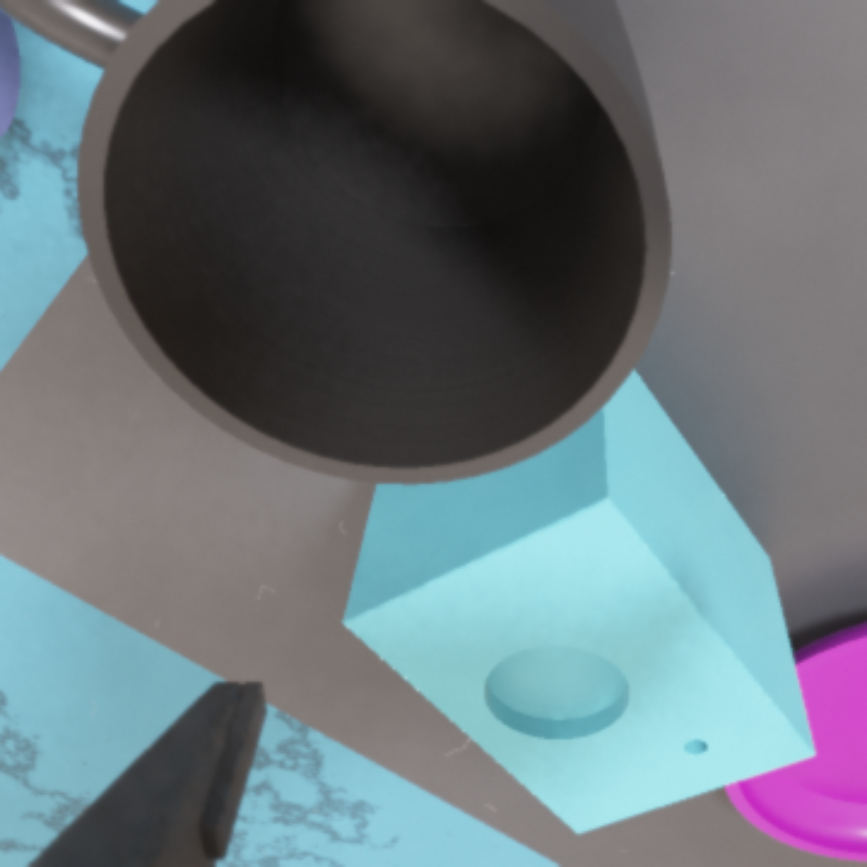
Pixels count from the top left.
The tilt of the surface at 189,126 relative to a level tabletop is 89°.
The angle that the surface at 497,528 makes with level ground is 90°.
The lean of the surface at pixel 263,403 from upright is 0°.
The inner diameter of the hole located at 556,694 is 3.6 centimeters.
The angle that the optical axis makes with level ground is 52°.
